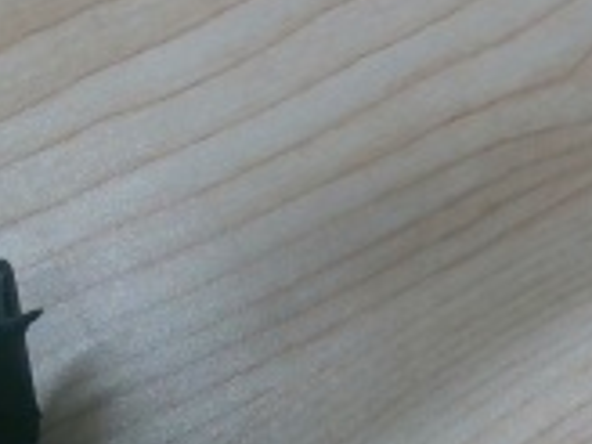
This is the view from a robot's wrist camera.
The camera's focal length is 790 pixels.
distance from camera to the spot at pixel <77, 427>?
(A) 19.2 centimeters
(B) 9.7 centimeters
(B) 9.7 centimeters
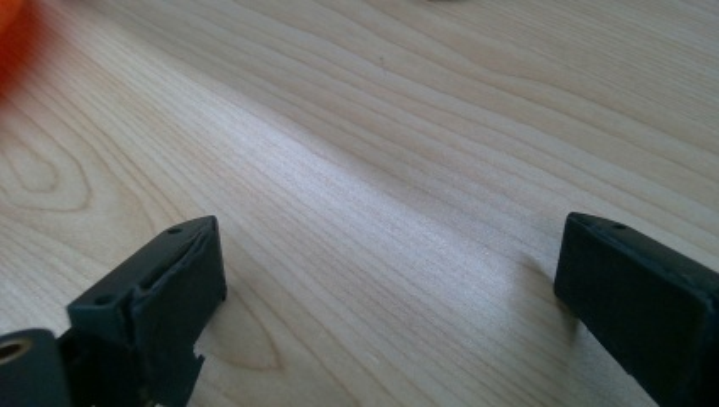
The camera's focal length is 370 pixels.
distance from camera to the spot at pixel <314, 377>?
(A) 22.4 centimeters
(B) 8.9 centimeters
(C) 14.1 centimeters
(B) 8.9 centimeters
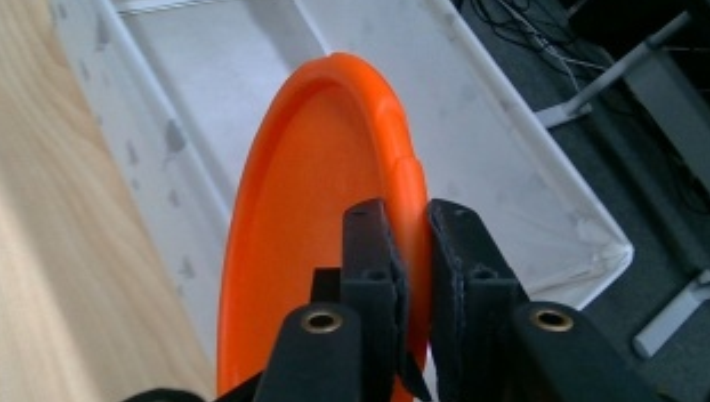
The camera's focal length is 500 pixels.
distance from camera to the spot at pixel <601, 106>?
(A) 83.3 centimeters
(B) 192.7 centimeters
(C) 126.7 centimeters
(B) 192.7 centimeters
